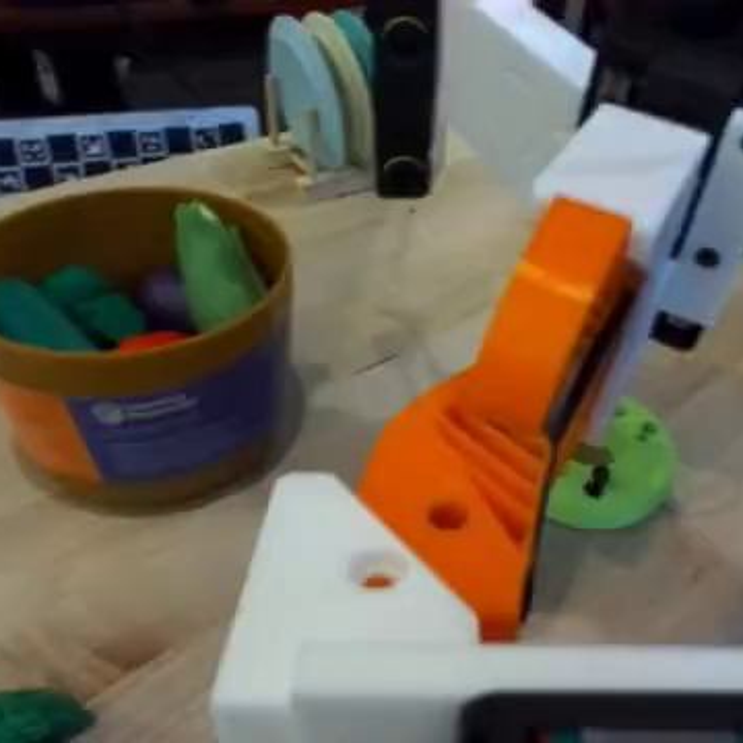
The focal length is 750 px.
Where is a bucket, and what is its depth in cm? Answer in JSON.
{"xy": [141, 426], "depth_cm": 30.1}
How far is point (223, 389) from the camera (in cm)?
31.2
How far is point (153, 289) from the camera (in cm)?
37.3
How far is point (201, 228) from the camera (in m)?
0.352
